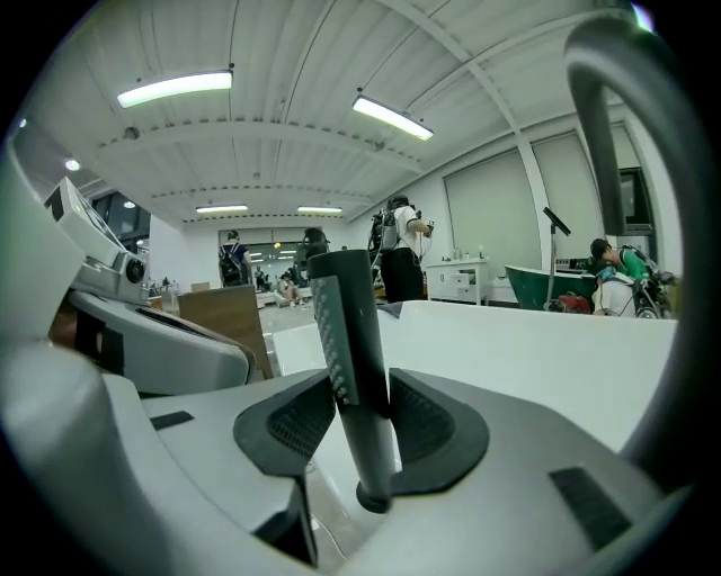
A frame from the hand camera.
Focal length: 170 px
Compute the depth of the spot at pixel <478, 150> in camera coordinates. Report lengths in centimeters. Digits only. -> 220.0
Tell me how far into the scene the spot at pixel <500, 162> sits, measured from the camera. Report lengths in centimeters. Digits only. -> 199.1
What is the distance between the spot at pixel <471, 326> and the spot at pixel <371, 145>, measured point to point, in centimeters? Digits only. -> 305.7
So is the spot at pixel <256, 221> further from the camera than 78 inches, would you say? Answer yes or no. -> yes
